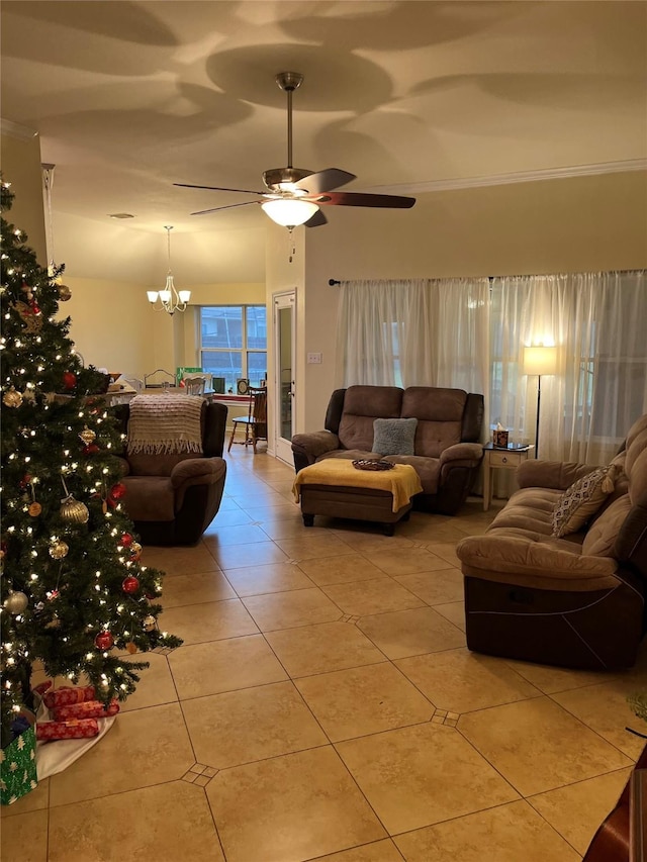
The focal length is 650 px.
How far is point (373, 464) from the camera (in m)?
5.17
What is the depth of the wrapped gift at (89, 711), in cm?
255.5
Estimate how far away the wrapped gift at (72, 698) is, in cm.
259.4
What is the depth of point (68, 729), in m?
2.47
